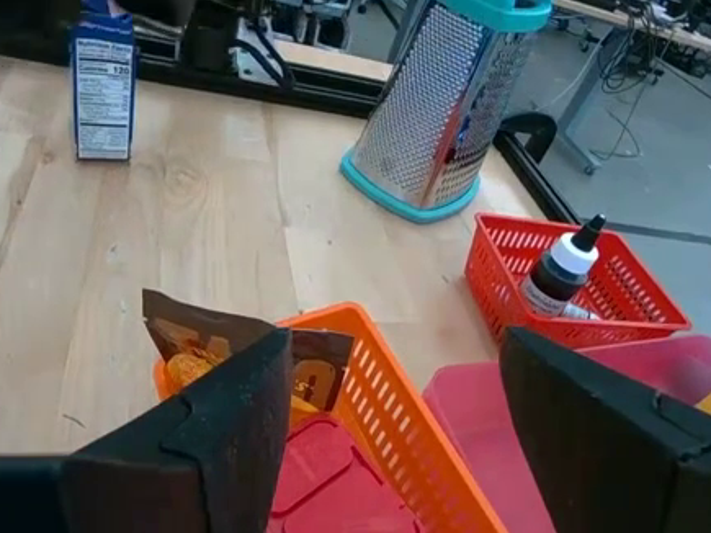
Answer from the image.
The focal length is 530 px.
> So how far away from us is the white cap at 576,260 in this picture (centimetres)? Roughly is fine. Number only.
35
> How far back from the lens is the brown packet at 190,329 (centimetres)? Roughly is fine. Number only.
20
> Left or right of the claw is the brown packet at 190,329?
left
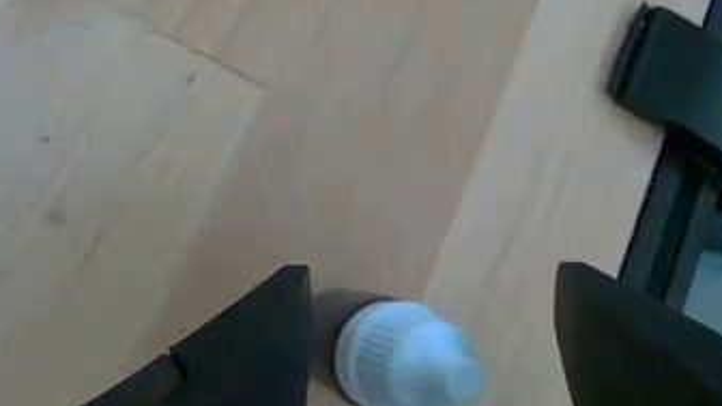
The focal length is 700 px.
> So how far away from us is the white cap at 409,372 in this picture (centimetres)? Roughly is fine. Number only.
11
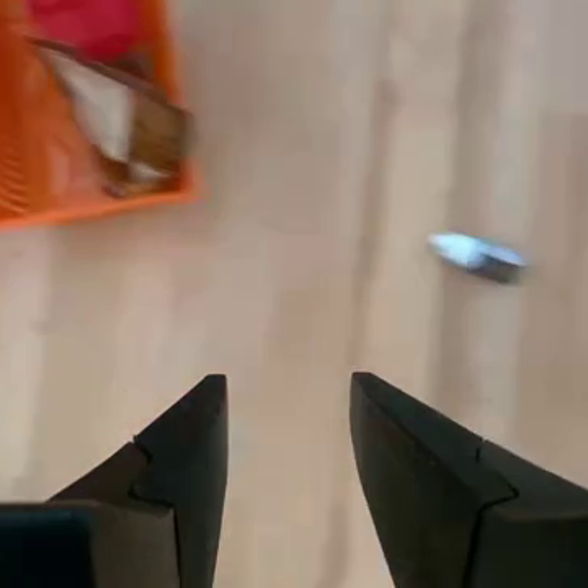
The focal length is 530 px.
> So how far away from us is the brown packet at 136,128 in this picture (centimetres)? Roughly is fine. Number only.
24
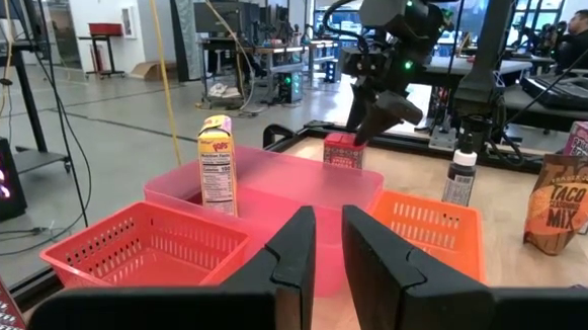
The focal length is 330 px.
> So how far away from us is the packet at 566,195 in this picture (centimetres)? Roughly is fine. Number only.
36
